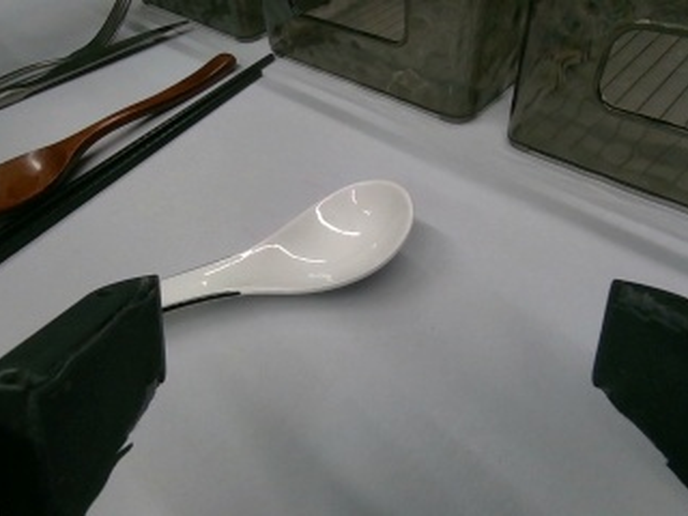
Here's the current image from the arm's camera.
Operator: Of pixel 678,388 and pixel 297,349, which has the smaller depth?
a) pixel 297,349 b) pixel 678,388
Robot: b) pixel 678,388
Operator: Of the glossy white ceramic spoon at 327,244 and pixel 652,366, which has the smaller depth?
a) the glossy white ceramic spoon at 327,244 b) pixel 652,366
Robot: b) pixel 652,366
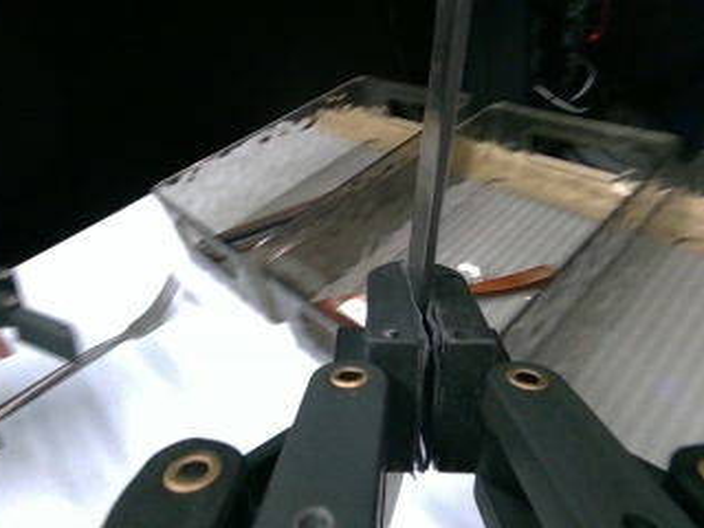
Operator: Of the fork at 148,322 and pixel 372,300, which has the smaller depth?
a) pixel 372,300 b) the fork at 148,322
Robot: a) pixel 372,300
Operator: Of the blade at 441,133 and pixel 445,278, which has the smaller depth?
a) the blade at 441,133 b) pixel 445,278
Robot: a) the blade at 441,133
